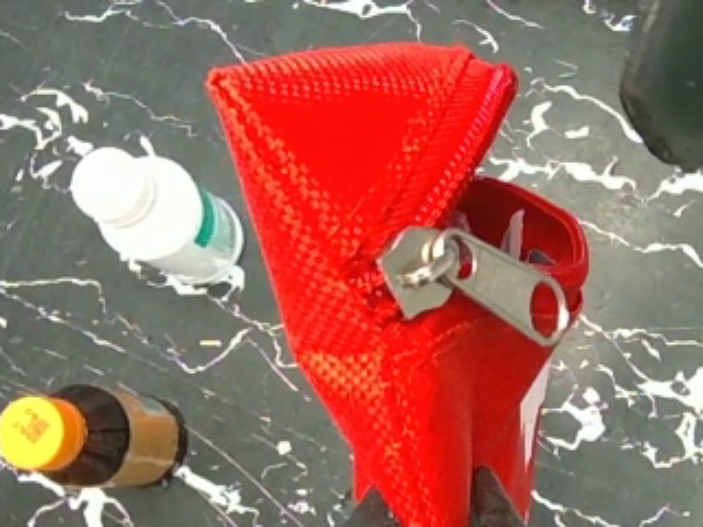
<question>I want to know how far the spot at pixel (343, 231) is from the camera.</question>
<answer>0.089 metres</answer>
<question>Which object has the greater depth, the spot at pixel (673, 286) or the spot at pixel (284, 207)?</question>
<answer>The spot at pixel (673, 286)</answer>
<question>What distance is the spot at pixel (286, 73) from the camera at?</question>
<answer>0.090 metres</answer>
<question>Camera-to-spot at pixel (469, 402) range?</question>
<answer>0.106 metres</answer>
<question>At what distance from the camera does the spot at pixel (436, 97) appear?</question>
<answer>0.098 metres</answer>
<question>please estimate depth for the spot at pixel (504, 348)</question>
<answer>0.116 metres</answer>
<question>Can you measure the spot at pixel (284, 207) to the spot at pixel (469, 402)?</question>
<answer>0.035 metres</answer>
